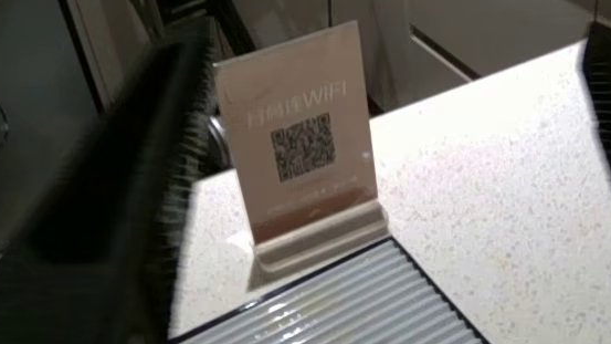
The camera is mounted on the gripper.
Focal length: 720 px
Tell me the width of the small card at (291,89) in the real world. 0.099 m
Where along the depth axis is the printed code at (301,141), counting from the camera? 0.490 m
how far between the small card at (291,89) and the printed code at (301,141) 0.042 m
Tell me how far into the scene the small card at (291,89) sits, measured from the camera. 0.468 m
